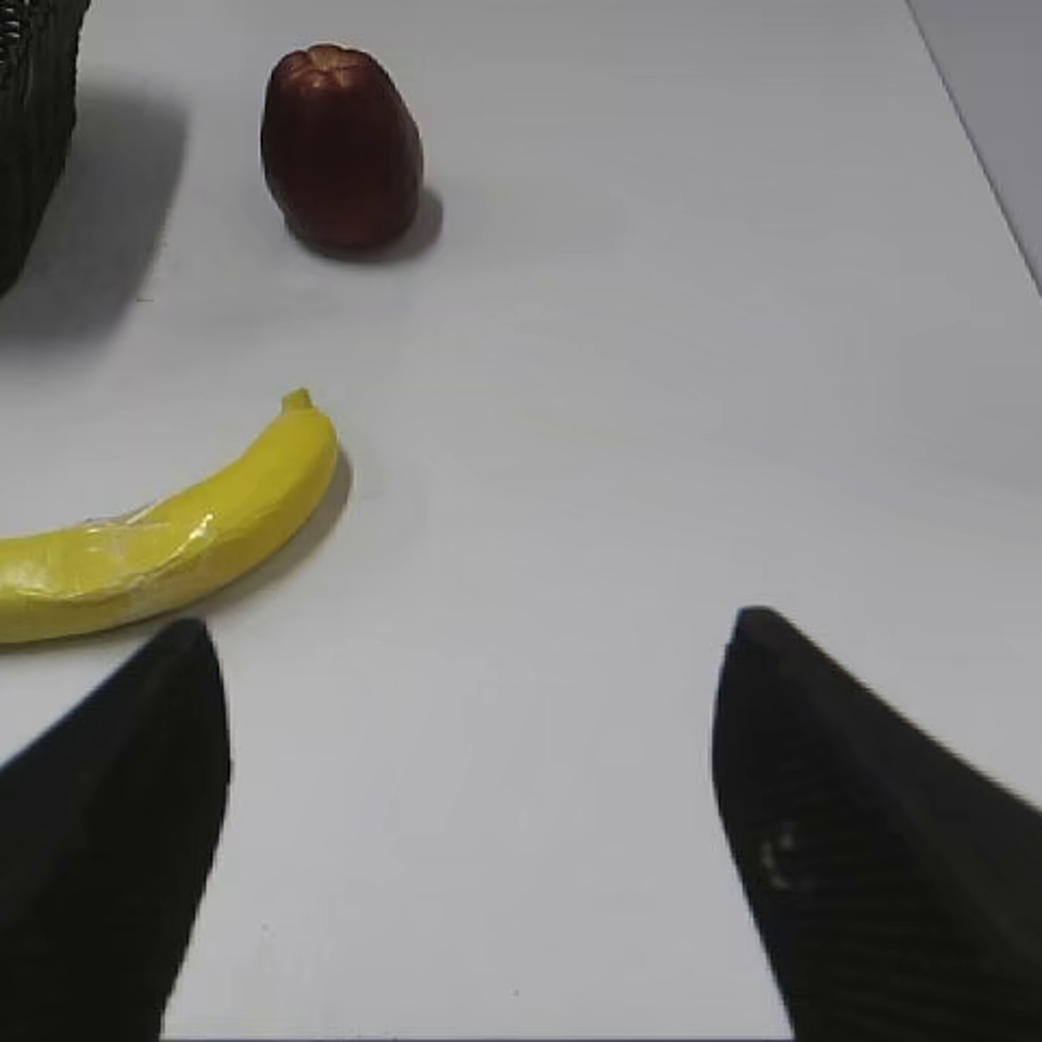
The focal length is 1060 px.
What's the minimum gripper opening that fits around the dark red fruit at pixel (344, 148) in centimetres?
Edge to edge, the dark red fruit at pixel (344, 148) spans 7.1 cm.
Along the viewing direction, how far away is the banana at pixel (96, 554) in centimetres?
The banana at pixel (96, 554) sits 36.0 cm from the camera.
What's the camera depth reading for the dark red fruit at pixel (344, 148) in centimetres?
The estimated depth of the dark red fruit at pixel (344, 148) from the camera is 45.7 cm.
How far is the dark red fruit at pixel (344, 148) from the banana at pixel (96, 554) in centimetres?
The Euclidean distance from the dark red fruit at pixel (344, 148) to the banana at pixel (96, 554) measures 20.6 cm.
